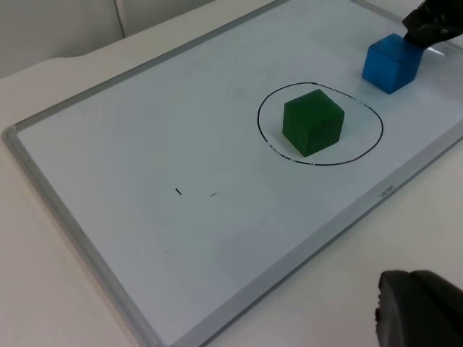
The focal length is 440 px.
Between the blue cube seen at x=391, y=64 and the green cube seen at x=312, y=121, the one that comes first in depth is the green cube.
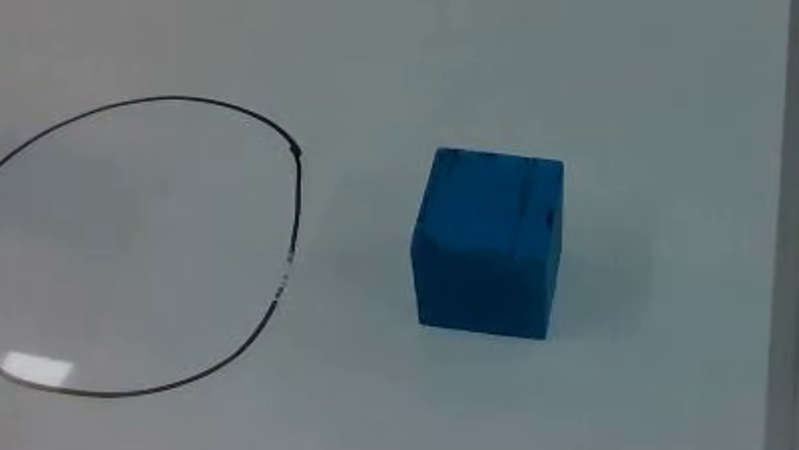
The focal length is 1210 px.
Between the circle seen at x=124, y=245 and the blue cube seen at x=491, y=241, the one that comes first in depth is the blue cube.
